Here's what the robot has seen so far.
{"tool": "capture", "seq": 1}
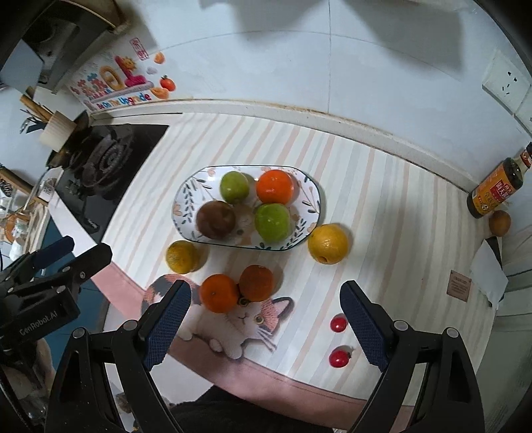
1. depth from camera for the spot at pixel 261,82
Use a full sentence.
The distance from the camera to the spot at pixel 261,82 comes out to 36.4 centimetres.
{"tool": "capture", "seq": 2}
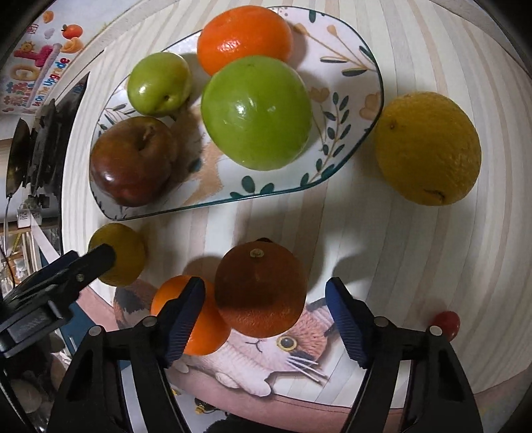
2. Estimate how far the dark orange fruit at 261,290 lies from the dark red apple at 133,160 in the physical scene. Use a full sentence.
The distance separating the dark red apple at 133,160 and the dark orange fruit at 261,290 is roughly 10.4 centimetres.
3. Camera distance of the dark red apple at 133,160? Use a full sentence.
Judging by eye, the dark red apple at 133,160 is 10.1 centimetres from the camera.
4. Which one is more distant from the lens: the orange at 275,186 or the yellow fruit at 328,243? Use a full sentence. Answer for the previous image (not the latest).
Depth comparison of the orange at 275,186 and the yellow fruit at 328,243: the farther is the orange.
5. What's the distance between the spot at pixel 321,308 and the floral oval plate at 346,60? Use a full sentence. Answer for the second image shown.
As the crow flies, the spot at pixel 321,308 to the floral oval plate at 346,60 is 17.3 centimetres.
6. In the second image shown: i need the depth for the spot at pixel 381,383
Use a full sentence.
The distance from the camera to the spot at pixel 381,383 comes out to 4.0 centimetres.
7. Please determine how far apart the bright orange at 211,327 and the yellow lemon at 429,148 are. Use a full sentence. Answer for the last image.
Taking depth into account, the bright orange at 211,327 and the yellow lemon at 429,148 are 15.1 centimetres apart.
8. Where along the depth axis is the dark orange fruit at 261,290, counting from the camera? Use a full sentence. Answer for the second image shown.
From where the picture was taken, the dark orange fruit at 261,290 is about 9.3 centimetres away.
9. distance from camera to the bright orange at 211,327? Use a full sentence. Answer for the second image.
The bright orange at 211,327 lies at roughly 11.9 centimetres from the camera.
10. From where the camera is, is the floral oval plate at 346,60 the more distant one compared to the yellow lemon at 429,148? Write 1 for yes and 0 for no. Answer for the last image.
1
